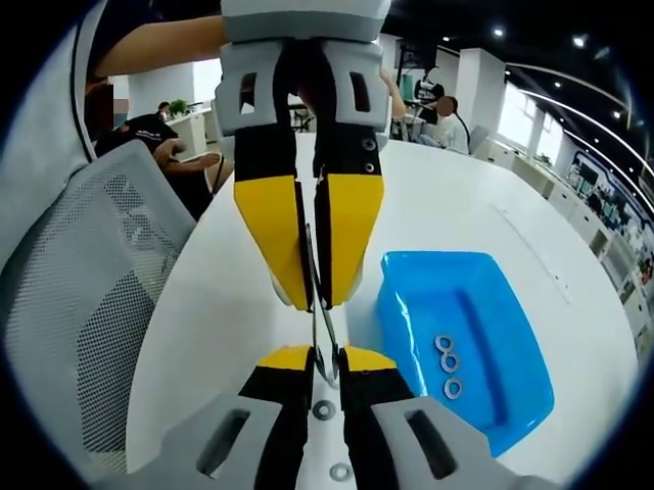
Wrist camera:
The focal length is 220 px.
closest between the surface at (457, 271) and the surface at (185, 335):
The surface at (185, 335).
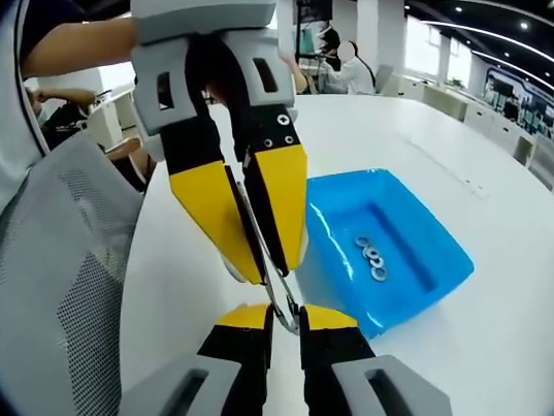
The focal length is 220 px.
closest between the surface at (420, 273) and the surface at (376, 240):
The surface at (420, 273).
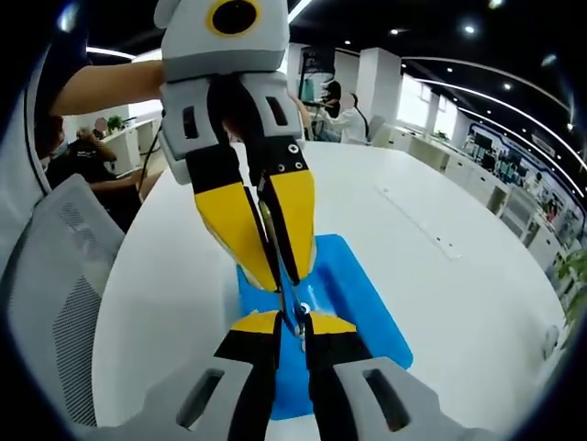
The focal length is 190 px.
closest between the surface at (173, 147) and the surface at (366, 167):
The surface at (173, 147).
